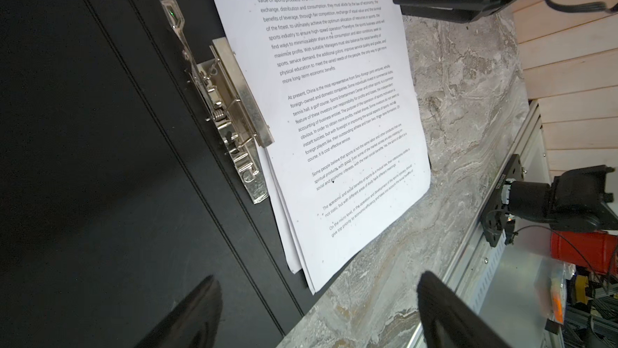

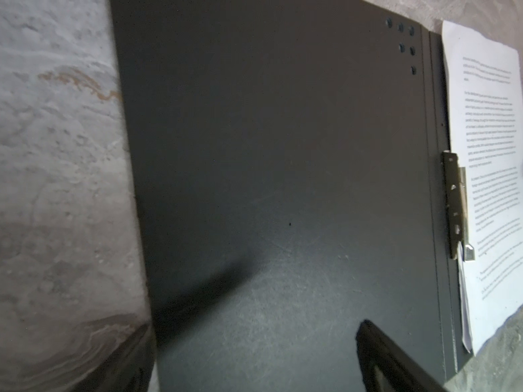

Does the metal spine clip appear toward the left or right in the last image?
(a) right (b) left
(a)
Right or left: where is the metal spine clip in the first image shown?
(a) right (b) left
(b)
